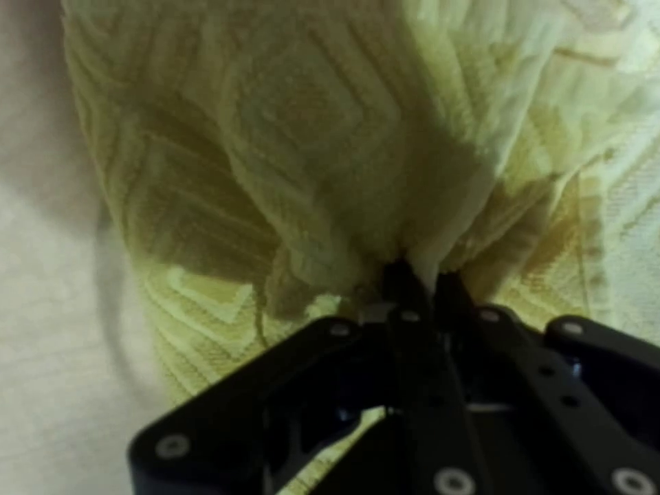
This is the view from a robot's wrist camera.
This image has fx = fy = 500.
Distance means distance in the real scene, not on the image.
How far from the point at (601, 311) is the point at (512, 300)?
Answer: approx 1.2 in
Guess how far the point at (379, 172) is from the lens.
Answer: It's 6.0 in away.
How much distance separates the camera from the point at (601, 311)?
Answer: Maybe 6.5 in.
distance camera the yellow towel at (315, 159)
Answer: Its depth is about 6.0 in.
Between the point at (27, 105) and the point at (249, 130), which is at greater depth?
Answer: Looks like the point at (27, 105).
